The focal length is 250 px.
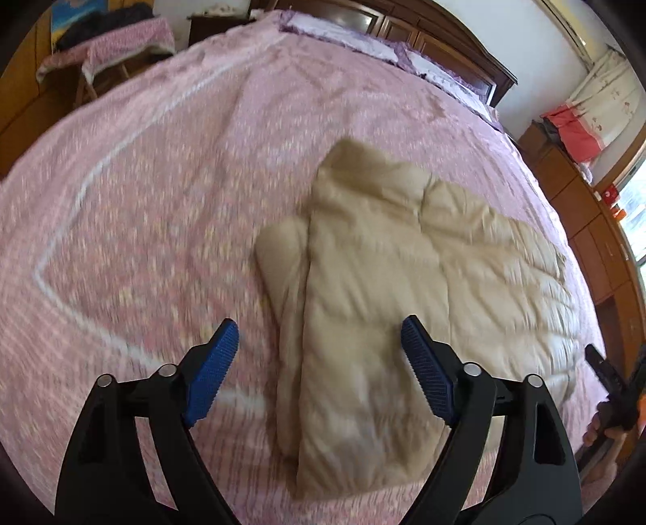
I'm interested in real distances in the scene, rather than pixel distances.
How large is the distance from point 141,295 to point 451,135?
711 mm

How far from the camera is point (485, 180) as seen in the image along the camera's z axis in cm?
45.2

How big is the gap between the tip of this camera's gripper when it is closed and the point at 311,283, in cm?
2.2

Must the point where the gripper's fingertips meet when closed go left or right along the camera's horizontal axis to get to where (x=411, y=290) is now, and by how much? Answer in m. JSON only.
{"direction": "right", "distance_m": 0.055}

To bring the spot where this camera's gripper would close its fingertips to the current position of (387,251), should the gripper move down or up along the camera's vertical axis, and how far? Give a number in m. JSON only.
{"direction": "up", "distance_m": 0.039}

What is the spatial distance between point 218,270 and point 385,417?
0.14 meters

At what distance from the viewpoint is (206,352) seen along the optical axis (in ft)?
0.27

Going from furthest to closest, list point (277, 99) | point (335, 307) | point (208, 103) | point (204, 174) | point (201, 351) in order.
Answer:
point (277, 99) → point (208, 103) → point (204, 174) → point (335, 307) → point (201, 351)

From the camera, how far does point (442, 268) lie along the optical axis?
0.510ft

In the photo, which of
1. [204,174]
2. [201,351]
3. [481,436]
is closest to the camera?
[481,436]

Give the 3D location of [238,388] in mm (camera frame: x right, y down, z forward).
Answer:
(-50, 79, 129)

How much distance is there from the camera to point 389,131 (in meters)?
0.39

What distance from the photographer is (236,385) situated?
0.427ft

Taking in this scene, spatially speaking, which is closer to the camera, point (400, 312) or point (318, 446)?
point (318, 446)

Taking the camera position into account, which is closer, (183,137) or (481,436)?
(481,436)

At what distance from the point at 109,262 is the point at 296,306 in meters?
0.15

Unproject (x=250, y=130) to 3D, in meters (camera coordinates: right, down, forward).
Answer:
(-0.083, -0.155, 0.261)

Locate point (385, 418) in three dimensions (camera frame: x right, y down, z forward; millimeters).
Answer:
(32, 78, 99)

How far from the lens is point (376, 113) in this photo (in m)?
0.42

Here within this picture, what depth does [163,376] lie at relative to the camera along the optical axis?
6.3 centimetres

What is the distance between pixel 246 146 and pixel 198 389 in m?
0.24

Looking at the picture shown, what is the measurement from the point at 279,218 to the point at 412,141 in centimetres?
34.1

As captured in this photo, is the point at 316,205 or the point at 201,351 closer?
the point at 201,351

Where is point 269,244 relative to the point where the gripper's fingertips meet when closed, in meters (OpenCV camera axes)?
(-0.033, -0.044, 0.033)

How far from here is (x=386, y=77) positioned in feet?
2.21

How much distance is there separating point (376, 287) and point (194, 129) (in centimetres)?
27.8

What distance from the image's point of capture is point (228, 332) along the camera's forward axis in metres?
0.10
